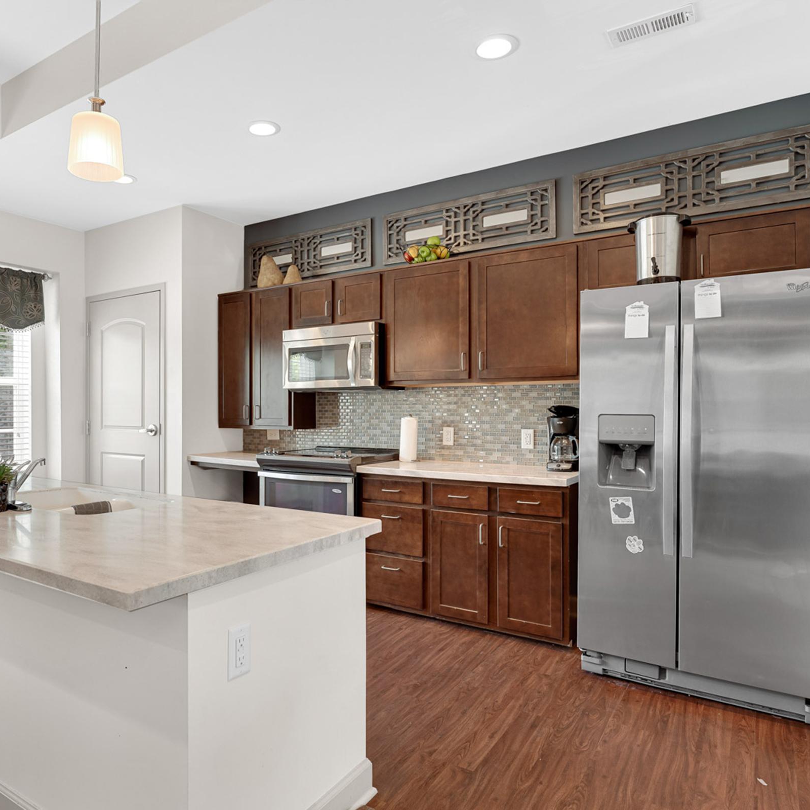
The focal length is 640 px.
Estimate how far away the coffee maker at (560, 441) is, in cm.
347.7
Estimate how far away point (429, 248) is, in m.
4.04
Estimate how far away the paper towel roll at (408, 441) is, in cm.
416.0
